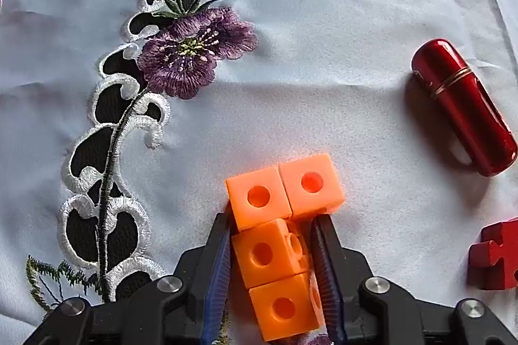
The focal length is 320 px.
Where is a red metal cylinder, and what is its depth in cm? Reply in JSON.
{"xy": [441, 69], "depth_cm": 14.1}
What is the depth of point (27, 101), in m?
0.14
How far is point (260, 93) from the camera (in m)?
0.15
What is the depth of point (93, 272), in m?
0.11
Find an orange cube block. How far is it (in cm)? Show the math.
Location: (312, 188)
Edge pixels: (304, 158), (320, 213)
Span in pixels = sqrt((320 - 304)^2 + (213 - 158)^2) = 57 px
Real span ≈ 2.1 cm
Depth = focal length * real span / span in pixels = 320 * 2.1 / 57 = 11.8 cm
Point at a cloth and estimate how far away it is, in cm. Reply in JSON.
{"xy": [96, 100], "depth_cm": 14.3}
